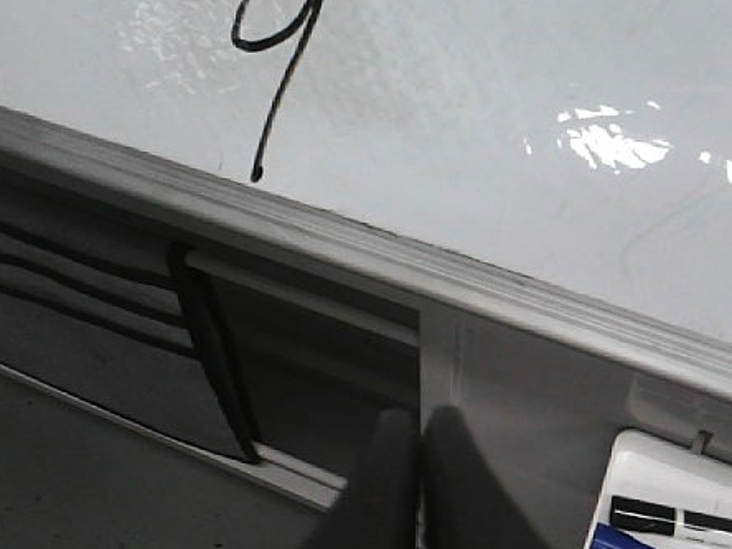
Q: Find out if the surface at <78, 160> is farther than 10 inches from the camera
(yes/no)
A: yes
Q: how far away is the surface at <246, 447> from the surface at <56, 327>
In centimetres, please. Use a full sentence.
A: As the crow flies, the surface at <56, 327> to the surface at <246, 447> is 17.3 centimetres.
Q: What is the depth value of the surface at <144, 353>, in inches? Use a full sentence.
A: The range from the camera to the surface at <144, 353> is 23.3 inches.
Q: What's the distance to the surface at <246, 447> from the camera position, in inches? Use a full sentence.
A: The distance from the camera to the surface at <246, 447> is 26.3 inches.
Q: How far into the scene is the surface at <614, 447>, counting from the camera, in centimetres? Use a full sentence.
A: From the lens, the surface at <614, 447> is about 41.3 centimetres away.
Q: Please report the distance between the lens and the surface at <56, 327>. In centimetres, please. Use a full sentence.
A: The camera sees the surface at <56, 327> at a depth of 62.5 centimetres.
